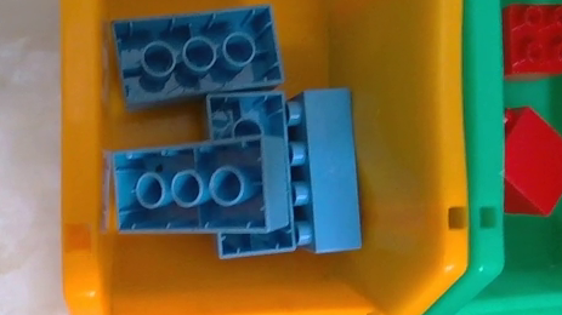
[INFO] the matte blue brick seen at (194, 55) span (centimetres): 6.1
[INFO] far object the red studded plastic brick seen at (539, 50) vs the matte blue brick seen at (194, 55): red studded plastic brick
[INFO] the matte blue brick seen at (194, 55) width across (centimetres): 3.1
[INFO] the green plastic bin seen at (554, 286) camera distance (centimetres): 20.5
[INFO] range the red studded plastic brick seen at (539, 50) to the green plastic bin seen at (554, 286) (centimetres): 10.6
